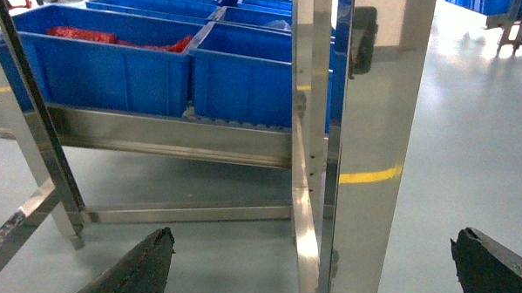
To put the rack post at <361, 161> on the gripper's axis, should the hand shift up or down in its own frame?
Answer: To aim directly at the rack post at <361, 161>, the end effector must shift, in its own frame, down.
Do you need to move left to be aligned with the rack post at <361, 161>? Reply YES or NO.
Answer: NO
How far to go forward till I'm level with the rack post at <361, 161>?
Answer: The rack post at <361, 161> lies ahead of the gripper tips, along the gripper axis, by 0.089 m.
